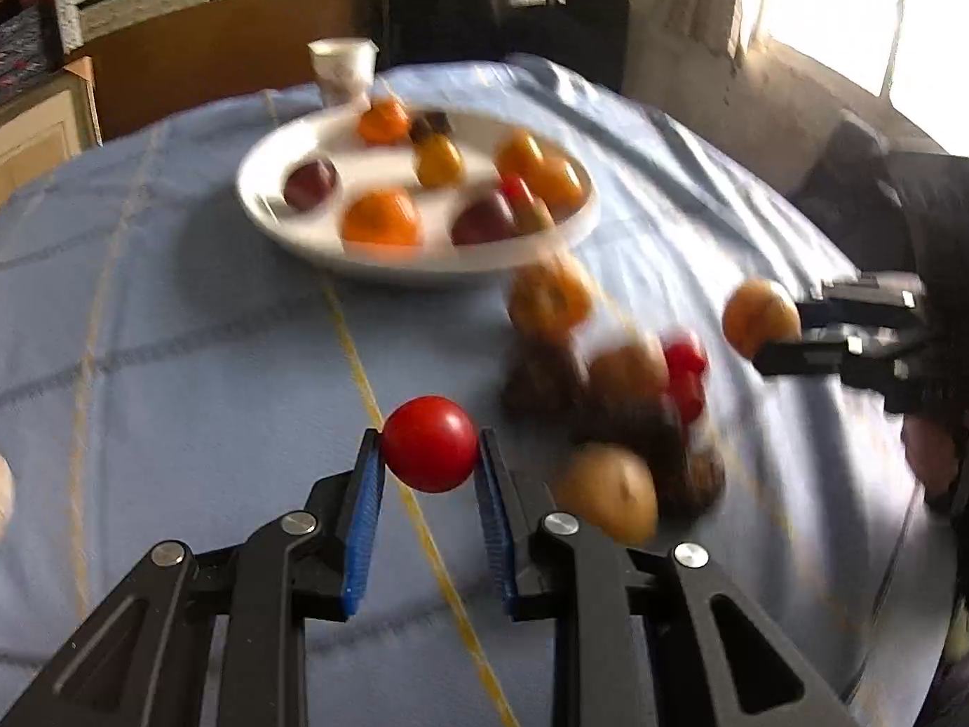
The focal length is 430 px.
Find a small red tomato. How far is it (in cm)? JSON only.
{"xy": [428, 443], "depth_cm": 10.8}
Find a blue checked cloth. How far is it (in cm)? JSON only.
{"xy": [155, 370], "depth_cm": 20.0}
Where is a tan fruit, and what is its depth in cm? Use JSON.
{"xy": [607, 487], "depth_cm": 13.8}
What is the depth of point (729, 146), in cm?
116.8
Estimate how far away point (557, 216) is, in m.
0.280
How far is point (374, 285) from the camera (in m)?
0.249
